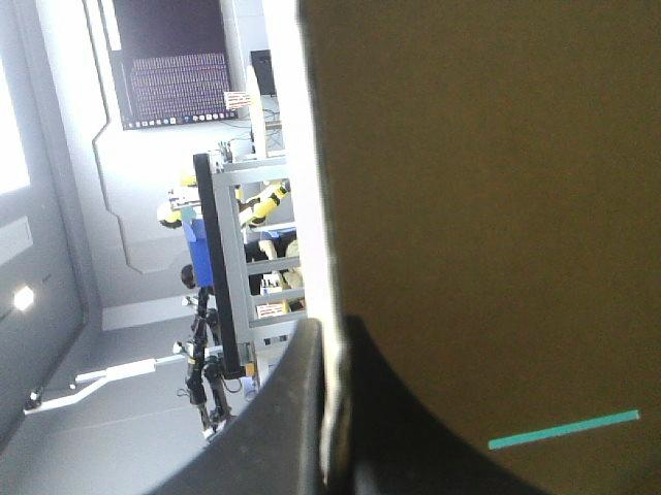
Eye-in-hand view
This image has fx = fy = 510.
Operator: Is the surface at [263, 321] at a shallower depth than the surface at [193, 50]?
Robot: yep
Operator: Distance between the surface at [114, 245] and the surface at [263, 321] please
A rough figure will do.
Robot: about 12 ft
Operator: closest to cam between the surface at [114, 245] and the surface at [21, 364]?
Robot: the surface at [21, 364]
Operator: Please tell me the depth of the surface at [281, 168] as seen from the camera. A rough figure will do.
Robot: about 7 ft
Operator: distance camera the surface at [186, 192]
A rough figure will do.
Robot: about 9 ft
